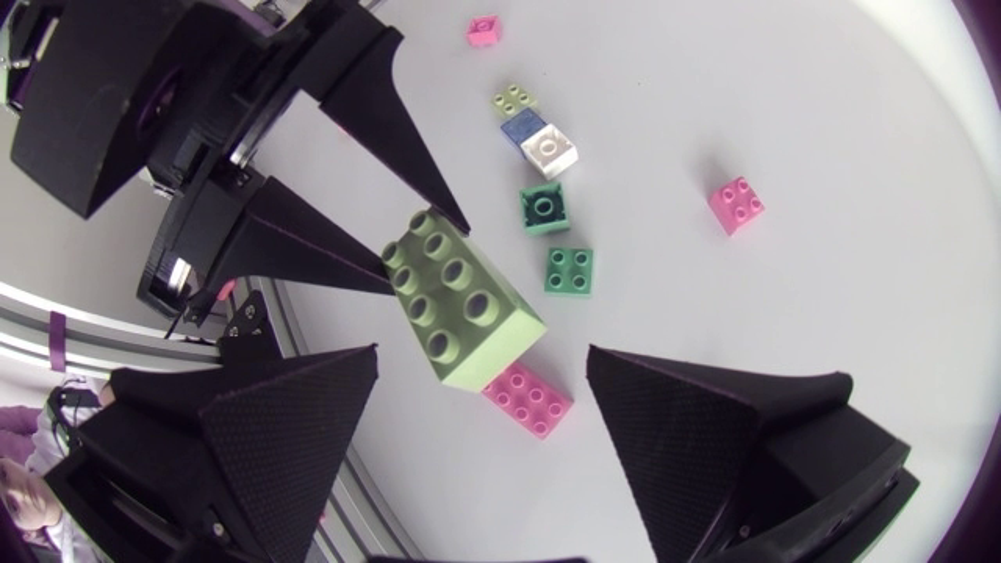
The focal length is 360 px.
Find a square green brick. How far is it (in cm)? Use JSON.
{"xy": [477, 326], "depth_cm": 9.7}
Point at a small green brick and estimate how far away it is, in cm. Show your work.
Location: (571, 260)
Edge pixels: (567, 294), (570, 249)
Apparent span = sqrt((570 - 567)^2 + (294 - 249)^2) = 45 px
Real span ≈ 3.1 cm
Depth = focal length * real span / apparent span = 360 * 3.1 / 45 = 24.8 cm
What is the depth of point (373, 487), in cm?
25.6
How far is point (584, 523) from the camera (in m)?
0.200
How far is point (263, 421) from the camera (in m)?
0.053
